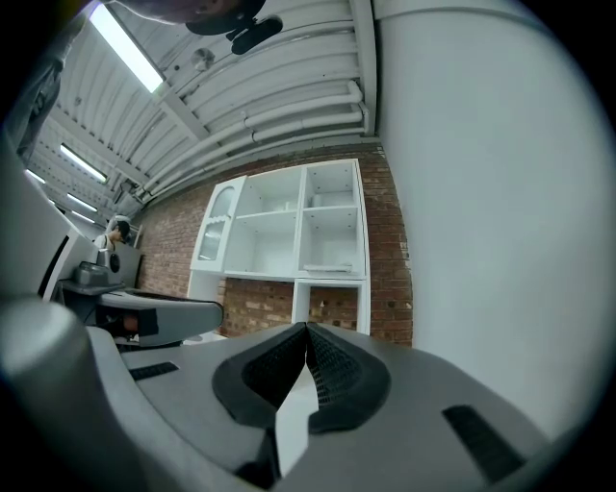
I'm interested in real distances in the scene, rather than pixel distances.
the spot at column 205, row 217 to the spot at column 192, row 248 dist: 72 centimeters
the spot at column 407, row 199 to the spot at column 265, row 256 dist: 101 centimeters
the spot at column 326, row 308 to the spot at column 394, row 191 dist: 97 centimeters
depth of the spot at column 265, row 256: 96 centimeters
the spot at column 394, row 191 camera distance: 97 centimeters
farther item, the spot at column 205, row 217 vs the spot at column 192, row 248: The spot at column 192, row 248
